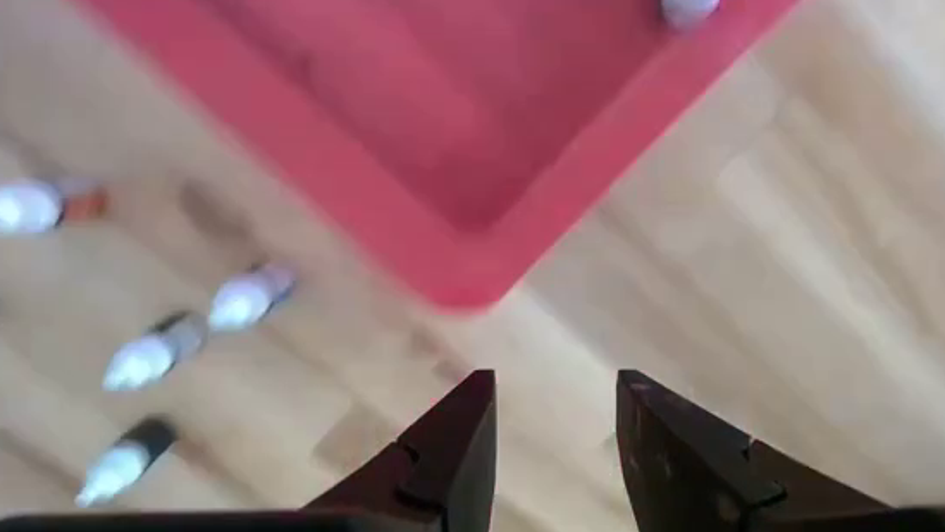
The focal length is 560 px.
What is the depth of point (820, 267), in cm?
24.0
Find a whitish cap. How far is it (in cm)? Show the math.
Position in the image: (19, 209)
Opposite edges: (13, 184), (16, 233)
Span in the image = √((16 − 13)² + (233 − 184)²) = 49 px
Real span ≈ 1.8 cm
Depth = focal length × real span / span in the image = 560 × 1.8 / 49 = 20.6 cm
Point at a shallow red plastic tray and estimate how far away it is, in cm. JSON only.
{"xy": [451, 105], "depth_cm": 22.1}
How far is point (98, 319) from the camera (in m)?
0.251
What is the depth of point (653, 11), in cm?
20.9
